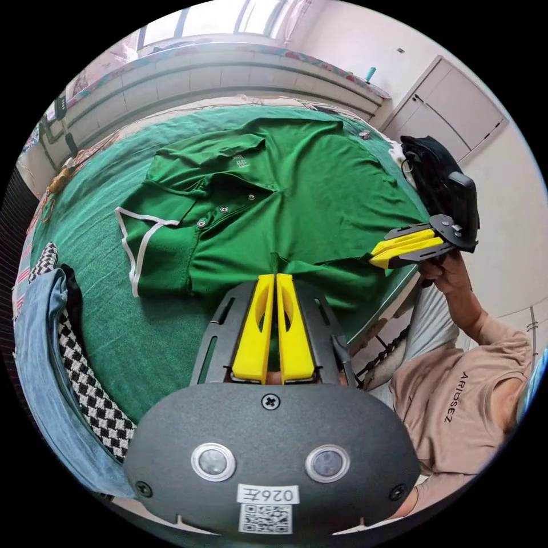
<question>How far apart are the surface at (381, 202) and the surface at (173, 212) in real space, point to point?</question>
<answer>0.537 m.</answer>
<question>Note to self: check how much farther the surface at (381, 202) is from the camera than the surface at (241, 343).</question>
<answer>0.320 m.</answer>
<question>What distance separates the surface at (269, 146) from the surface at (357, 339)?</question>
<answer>0.493 m.</answer>
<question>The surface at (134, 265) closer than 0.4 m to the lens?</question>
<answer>Yes.</answer>
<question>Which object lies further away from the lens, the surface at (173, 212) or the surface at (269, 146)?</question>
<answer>The surface at (269, 146).</answer>
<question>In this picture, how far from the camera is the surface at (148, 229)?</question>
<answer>0.216 m.</answer>
